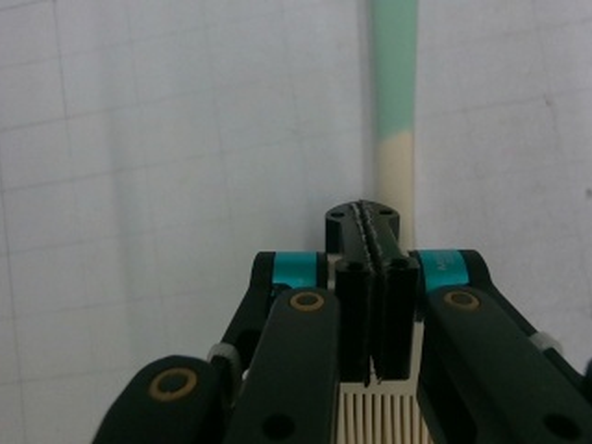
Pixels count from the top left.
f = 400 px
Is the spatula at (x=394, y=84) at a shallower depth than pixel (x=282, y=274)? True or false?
False.

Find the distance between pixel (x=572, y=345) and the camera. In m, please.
0.104 m.

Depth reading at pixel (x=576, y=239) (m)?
0.105 m.

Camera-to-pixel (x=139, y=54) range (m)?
0.126 m.

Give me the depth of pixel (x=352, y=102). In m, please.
0.116 m.

